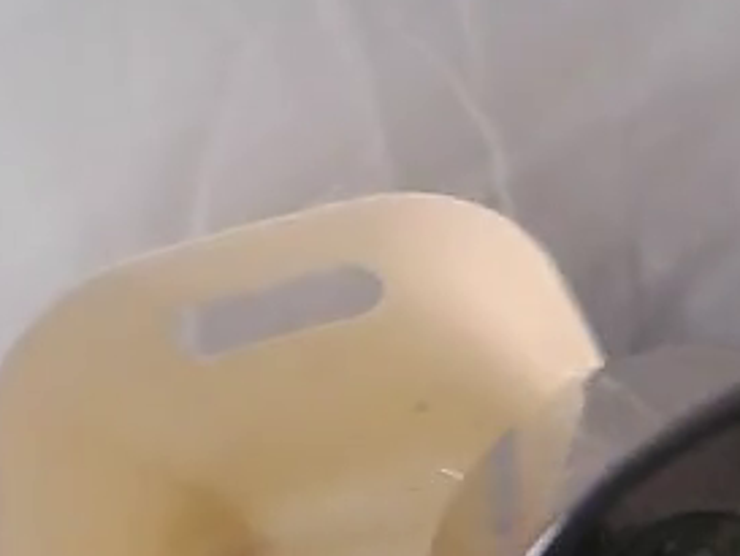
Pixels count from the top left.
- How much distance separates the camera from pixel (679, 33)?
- 49.4 cm
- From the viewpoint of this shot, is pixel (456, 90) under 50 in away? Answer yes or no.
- Yes
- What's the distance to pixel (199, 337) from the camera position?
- 47.0 cm
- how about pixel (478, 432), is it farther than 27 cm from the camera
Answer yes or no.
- Yes
